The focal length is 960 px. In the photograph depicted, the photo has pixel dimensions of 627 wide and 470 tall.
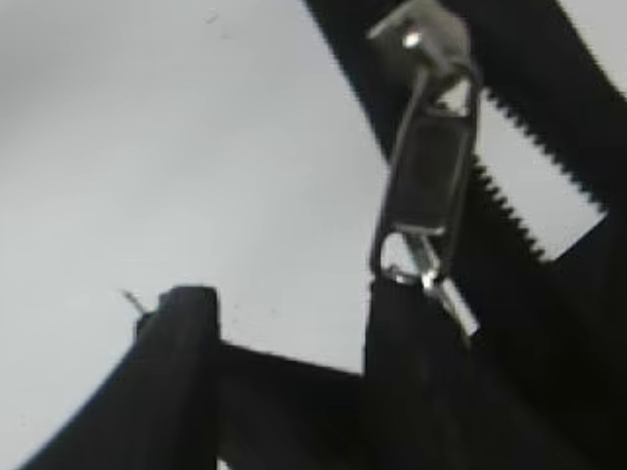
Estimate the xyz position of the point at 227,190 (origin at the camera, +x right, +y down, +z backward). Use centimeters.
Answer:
(-3.1, -1.6, -34.8)

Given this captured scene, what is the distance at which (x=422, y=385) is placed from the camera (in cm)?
9.3

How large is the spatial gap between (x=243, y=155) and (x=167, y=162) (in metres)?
0.030

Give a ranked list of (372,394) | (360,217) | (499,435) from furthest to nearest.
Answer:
(360,217) > (372,394) > (499,435)

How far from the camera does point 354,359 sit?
1.038ft

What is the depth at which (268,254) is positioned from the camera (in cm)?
33.6

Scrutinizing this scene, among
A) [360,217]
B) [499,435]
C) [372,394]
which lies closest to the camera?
[499,435]

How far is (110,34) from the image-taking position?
384 millimetres

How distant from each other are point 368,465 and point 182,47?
0.283 meters

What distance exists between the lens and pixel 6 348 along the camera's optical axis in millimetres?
352

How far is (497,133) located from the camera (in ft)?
1.081

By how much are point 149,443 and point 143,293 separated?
0.266 m

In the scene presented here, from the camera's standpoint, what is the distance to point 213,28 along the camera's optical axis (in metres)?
0.372

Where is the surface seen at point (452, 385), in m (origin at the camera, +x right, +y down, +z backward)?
(0.013, 0.014, -0.093)

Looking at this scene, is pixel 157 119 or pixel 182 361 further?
pixel 157 119

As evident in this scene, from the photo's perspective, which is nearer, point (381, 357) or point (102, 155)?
point (381, 357)

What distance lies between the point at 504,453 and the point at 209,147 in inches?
11.17

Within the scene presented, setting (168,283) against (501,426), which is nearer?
(501,426)

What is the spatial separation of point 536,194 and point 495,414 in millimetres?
239

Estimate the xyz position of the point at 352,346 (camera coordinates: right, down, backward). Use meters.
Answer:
(0.013, 0.036, -0.317)

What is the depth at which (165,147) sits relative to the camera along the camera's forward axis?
1.184 feet

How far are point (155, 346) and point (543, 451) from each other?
0.040 m

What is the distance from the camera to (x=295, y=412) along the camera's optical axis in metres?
0.119
